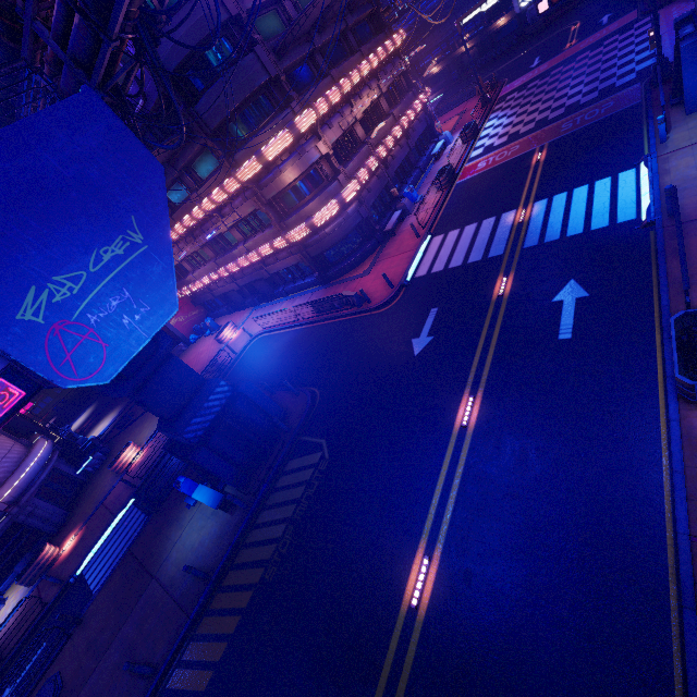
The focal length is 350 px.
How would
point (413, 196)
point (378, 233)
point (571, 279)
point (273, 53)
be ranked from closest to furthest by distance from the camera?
point (571, 279), point (273, 53), point (378, 233), point (413, 196)

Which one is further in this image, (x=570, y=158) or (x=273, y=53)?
(x=273, y=53)

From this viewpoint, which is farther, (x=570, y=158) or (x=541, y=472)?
(x=570, y=158)

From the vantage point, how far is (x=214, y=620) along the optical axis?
11828 millimetres

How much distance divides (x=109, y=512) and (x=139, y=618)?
10.5 meters

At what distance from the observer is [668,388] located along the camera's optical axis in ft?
27.5

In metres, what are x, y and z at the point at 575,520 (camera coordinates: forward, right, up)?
(7.86, 5.12, -3.87)

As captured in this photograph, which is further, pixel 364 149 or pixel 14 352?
pixel 364 149

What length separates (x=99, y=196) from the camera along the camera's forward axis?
34.4 feet

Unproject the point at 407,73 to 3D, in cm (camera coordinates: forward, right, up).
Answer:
(3011, 513, 2376)

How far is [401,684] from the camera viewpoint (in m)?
7.70

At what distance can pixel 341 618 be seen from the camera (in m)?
9.41

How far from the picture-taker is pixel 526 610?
7309 mm

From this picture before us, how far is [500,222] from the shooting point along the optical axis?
18.2 meters

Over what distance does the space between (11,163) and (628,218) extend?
19770mm

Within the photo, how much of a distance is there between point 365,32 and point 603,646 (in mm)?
37258

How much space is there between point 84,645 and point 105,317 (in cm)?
1454

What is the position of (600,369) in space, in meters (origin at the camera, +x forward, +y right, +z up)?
(9.84, 7.12, -0.60)

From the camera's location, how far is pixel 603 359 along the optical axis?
9.98 m

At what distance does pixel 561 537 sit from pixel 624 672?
88.3 inches

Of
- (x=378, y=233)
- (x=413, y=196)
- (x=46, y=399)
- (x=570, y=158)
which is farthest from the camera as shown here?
(x=46, y=399)

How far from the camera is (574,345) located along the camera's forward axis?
10828 millimetres

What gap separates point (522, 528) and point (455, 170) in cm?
2591
